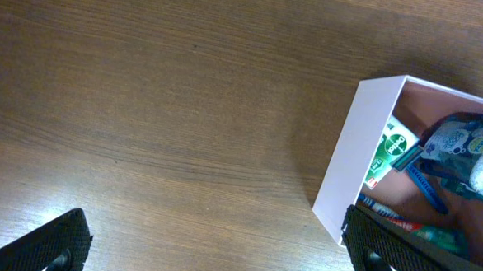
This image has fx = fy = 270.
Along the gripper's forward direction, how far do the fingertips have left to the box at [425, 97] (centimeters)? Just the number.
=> 26.2
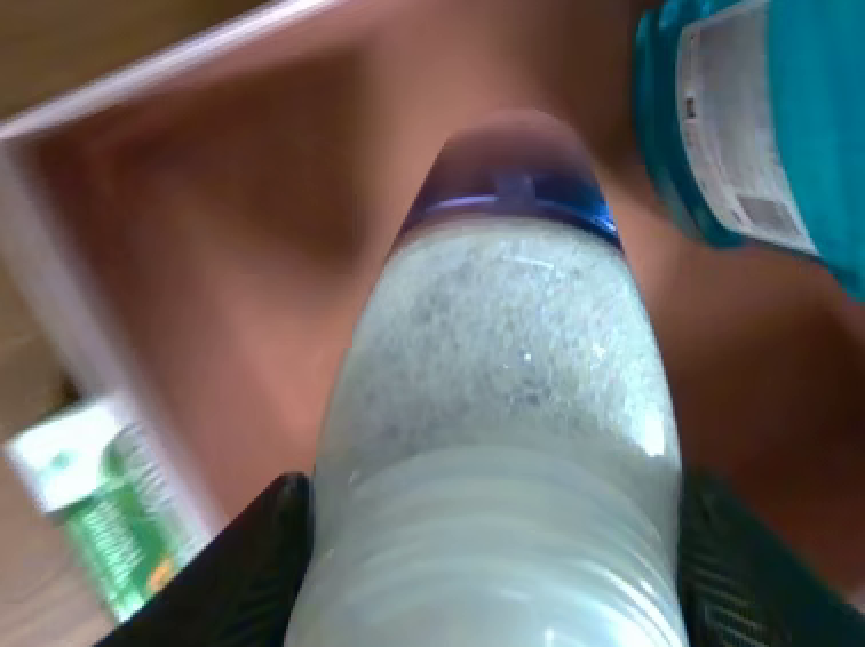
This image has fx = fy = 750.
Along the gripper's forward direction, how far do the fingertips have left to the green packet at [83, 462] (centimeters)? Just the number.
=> 9.9
